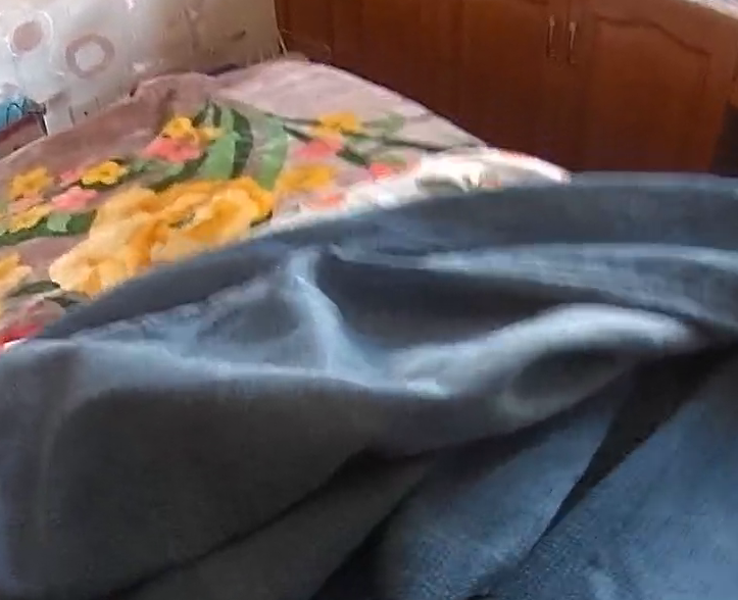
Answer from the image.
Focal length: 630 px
[request] how far the pants at 253,435 from the point at 561,134
Measure in centimeters.
[reply] 153 cm
[request] What's the camera's distance to the pants at 253,435? Measure in centimeters.
[reply] 13 cm
[request] Which is closer: the point at 444,141, the point at 92,572?
[reply] the point at 92,572
[request] camera to the point at 561,134 distance pls
Measure in centimeters.
[reply] 150 cm
[request] Is the point at 268,32 located more distant from the camera compared to the point at 123,393?
[reply] yes
[request] how far apart the point at 123,393 and the point at 28,75
Measure in centimeters.
[reply] 198 cm
[request] More than 6.6 cm between the camera and the point at 602,381?
[reply] yes
[request] Checking: how far is the point at 28,75 from my camera right now? Measure in centimeters.
[reply] 167 cm
